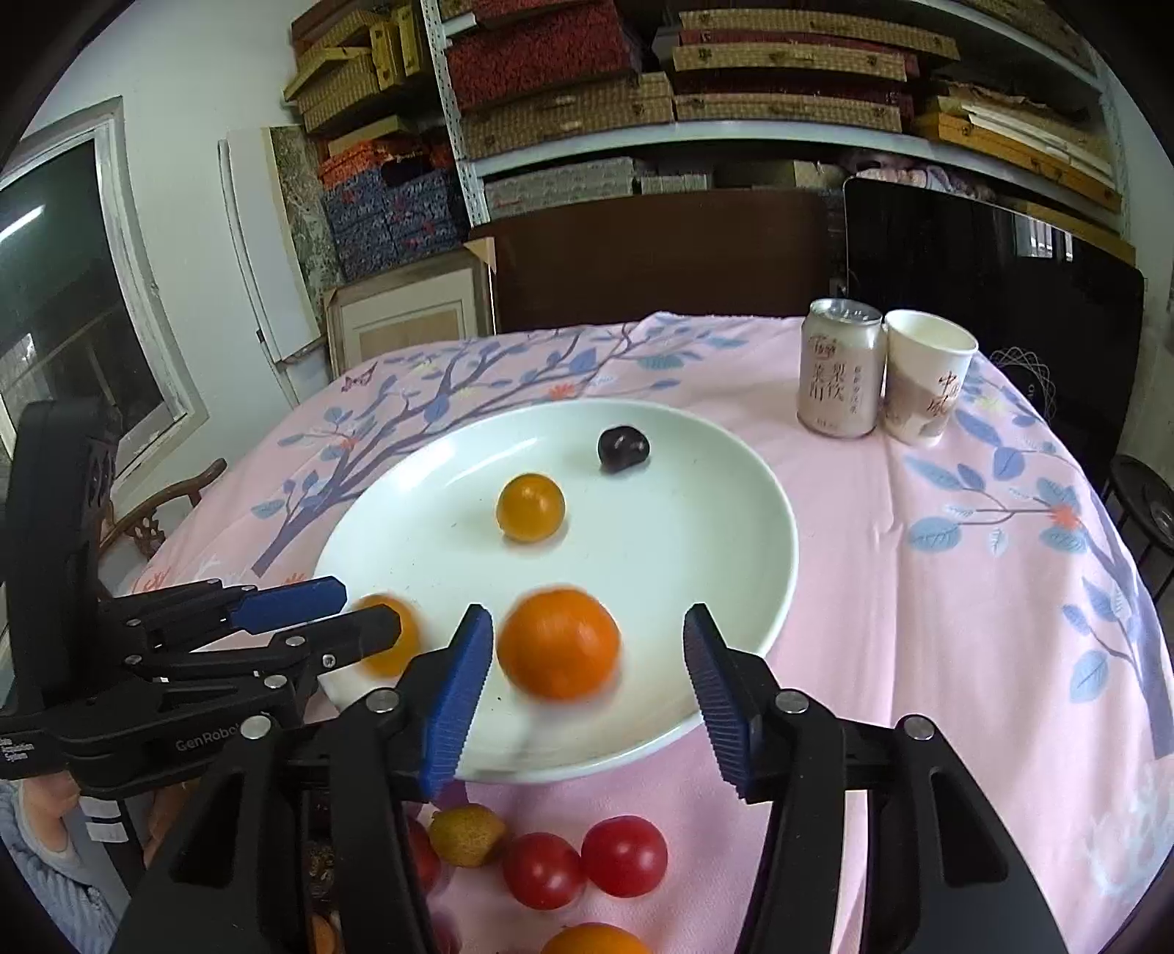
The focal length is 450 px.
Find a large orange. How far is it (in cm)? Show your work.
Pixel: (560, 641)
Endpoints: (507, 617), (612, 670)
Size in pixels = sqrt((612 - 507)^2 + (670 - 617)^2) = 118 px
Actual size ≈ 4.4 cm
Distance = focal length * actual size / size in pixels = 450 * 4.4 / 118 = 16.8 cm
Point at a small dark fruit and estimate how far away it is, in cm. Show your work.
Pixel: (621, 445)
Endpoints: (598, 455), (647, 439)
Size in pixels = sqrt((647 - 598)^2 + (455 - 439)^2) = 52 px
Actual size ≈ 3.2 cm
Distance = focal length * actual size / size in pixels = 450 * 3.2 / 52 = 27.7 cm
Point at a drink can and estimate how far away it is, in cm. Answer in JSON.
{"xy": [841, 365], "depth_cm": 25.9}
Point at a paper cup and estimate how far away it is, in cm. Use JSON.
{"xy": [931, 352], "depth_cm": 21.6}
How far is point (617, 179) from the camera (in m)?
0.905
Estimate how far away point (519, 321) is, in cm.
112.7
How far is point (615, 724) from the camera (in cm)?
16.1
